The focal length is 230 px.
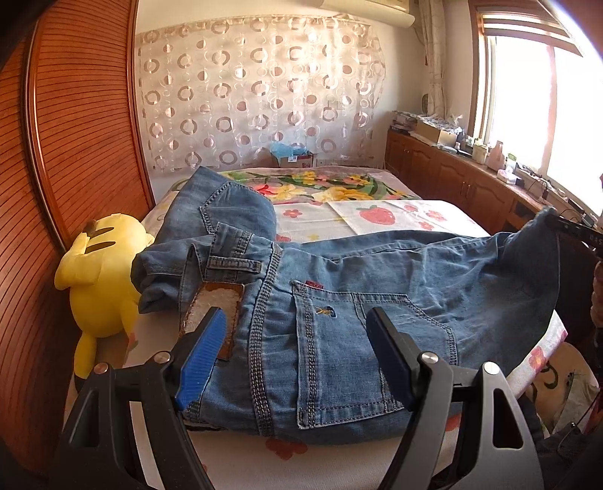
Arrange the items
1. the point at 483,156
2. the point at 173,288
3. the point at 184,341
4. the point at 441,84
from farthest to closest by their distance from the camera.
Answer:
the point at 441,84 > the point at 483,156 > the point at 173,288 > the point at 184,341

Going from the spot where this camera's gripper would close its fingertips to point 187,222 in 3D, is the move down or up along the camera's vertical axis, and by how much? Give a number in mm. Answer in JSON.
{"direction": "up", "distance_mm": 78}

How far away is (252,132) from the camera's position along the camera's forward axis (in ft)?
5.893

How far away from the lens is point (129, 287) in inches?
16.17

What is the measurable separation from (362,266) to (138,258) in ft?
0.875

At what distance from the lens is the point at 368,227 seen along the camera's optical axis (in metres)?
0.403

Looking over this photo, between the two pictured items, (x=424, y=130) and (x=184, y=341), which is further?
(x=424, y=130)

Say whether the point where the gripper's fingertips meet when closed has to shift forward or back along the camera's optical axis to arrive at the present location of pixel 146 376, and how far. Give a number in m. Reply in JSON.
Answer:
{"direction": "back", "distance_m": 0.071}

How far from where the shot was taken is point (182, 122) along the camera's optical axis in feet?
5.244

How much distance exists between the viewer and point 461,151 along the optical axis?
134.7 centimetres

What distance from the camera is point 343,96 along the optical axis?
1690 mm

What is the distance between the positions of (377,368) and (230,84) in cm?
208.4

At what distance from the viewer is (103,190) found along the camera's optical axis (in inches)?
25.13

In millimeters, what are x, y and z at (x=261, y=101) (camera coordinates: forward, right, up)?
(1647, -287, 1277)

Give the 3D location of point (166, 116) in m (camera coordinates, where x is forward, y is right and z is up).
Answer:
(1.522, -1.115, 1.181)

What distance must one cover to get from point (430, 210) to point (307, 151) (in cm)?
165.8

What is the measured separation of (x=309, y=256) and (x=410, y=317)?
0.137 meters

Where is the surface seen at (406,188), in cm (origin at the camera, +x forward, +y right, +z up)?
(132.6, 70.6, 41.4)

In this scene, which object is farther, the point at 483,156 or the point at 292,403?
the point at 483,156

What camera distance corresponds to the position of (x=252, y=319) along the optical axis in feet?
0.620

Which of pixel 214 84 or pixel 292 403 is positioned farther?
pixel 214 84

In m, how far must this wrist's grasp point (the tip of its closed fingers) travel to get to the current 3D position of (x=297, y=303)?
0.082

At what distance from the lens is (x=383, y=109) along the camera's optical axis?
1.800 metres

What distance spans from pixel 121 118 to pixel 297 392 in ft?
3.909

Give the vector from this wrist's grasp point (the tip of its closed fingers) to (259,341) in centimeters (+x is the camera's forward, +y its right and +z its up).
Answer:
(4.5, -2.9, -3.6)

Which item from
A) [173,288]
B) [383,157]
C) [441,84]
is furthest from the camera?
[383,157]

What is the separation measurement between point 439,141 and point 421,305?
5.824ft
